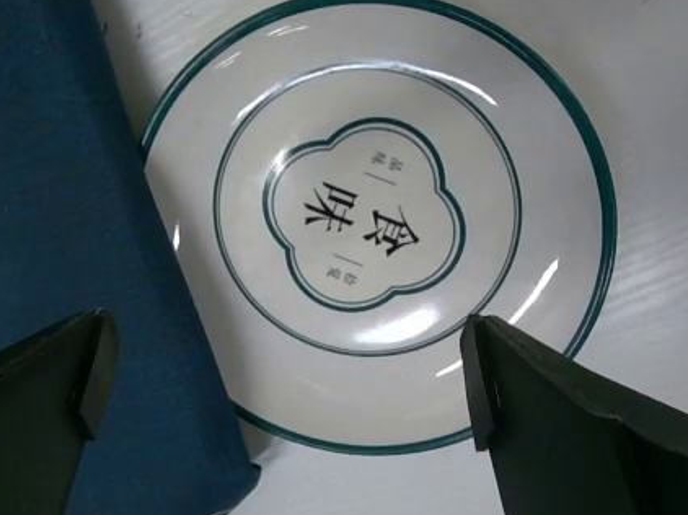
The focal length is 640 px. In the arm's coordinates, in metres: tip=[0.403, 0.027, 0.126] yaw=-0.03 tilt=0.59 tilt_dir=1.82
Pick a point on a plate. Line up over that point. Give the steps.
Plate: pixel (370, 220)
Spot straight below the gripper: (347, 216)
Gap right in the picture ≈ 0.009 m
Gap up in the picture ≈ -0.002 m
Picture right, in the arm's axes = (cos(yaw), sin(yaw)) = (cos(-0.03), sin(-0.03)) = (1.000, -0.030)
Picture up, in the arm's axes = (-sin(yaw), cos(yaw)) = (0.030, 1.000)
Move = gap right · picture right + gap up · picture up = 0.009 · (1.000, -0.030) + (-0.002) · (0.030, 1.000) = (0.009, -0.002) m
Goal = tip + move = (0.403, 0.027) + (0.009, -0.002) = (0.412, 0.025) m
Distance to move = √(0.009² + (-0.002)²) = 0.009 m
Lined up before the move (within 0.02 m)? 0.009 < 0.02, so yes
